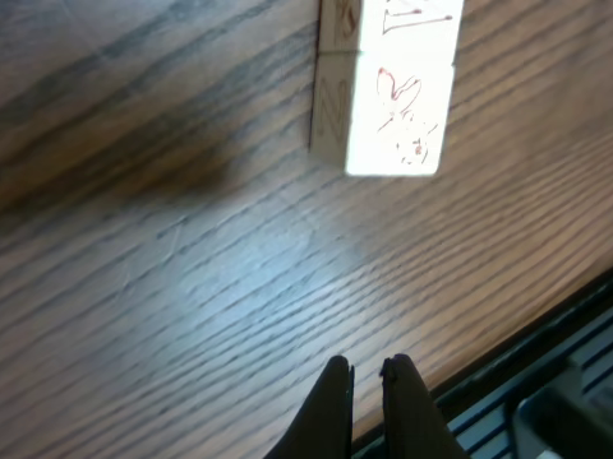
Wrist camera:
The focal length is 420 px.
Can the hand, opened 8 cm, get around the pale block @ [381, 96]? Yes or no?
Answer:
Yes
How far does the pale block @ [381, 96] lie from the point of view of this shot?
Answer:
10.6 cm
